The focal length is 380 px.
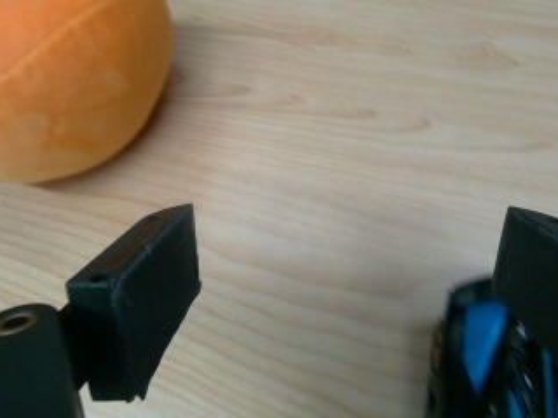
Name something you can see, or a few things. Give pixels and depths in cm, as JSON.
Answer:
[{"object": "orange plush toy", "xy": [44, 79], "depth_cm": 17.2}]

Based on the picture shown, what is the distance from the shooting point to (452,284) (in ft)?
0.570

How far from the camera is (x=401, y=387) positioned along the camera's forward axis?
6.21 inches

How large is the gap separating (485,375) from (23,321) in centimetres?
13.7

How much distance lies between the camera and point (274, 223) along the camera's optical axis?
20.4cm

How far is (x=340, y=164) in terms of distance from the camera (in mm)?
215

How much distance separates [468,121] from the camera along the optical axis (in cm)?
21.6

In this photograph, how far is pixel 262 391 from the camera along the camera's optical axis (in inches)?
6.56

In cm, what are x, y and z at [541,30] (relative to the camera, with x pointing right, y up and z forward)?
(17.7, 12.1, 24.1)

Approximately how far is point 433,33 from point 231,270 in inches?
8.26

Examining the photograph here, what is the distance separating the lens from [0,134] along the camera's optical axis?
0.176 metres

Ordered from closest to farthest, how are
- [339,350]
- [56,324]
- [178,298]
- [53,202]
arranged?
[56,324] < [178,298] < [339,350] < [53,202]

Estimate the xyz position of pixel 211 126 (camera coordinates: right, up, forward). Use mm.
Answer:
(-42, 52, 244)

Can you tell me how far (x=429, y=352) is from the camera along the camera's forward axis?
0.531ft

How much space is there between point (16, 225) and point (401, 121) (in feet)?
0.767

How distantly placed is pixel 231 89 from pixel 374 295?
0.537 ft

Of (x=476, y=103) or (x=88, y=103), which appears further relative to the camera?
(x=476, y=103)

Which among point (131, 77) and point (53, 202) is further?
point (53, 202)
